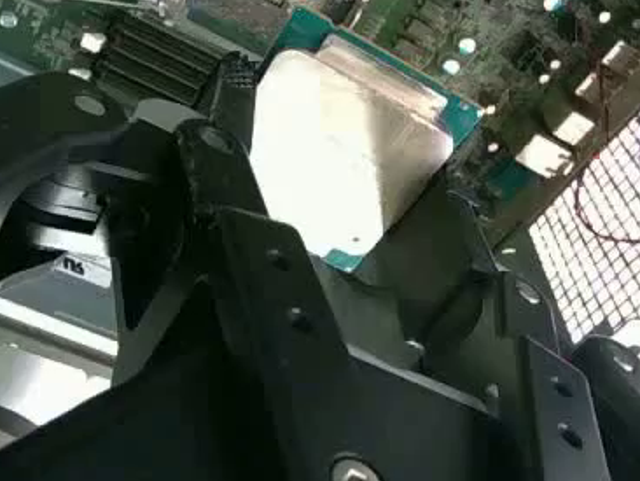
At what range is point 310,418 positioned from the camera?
6.9cm

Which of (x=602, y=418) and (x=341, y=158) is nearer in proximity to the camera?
(x=602, y=418)

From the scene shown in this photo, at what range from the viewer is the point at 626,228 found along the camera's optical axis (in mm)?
286

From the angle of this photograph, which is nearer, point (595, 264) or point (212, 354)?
point (212, 354)

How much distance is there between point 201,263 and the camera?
9.0cm

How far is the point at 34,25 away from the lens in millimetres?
311

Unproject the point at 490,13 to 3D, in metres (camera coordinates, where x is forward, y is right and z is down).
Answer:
(0.311, 0.077, -0.103)

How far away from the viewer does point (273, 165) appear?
140mm

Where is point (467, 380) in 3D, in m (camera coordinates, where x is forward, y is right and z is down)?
(0.107, 0.022, 0.021)

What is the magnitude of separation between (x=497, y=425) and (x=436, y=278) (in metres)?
0.044

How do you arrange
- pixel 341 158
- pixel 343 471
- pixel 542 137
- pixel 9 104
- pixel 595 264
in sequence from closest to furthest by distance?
1. pixel 343 471
2. pixel 9 104
3. pixel 341 158
4. pixel 595 264
5. pixel 542 137

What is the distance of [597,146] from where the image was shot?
1.046 ft

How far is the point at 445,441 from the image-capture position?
0.085 metres

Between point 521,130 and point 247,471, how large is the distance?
0.294 meters

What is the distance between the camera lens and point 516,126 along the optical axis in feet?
1.110

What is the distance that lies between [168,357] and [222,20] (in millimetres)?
258

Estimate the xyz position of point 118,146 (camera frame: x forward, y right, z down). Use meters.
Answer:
(0.104, -0.031, -0.014)

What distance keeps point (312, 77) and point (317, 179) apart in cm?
2.1

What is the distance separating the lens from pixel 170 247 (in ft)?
0.334

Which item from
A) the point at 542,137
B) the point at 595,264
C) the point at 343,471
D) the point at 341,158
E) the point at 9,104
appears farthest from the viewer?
the point at 542,137

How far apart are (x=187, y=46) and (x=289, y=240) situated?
9.89 inches

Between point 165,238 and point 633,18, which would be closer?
point 165,238

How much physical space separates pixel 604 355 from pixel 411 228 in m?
0.046
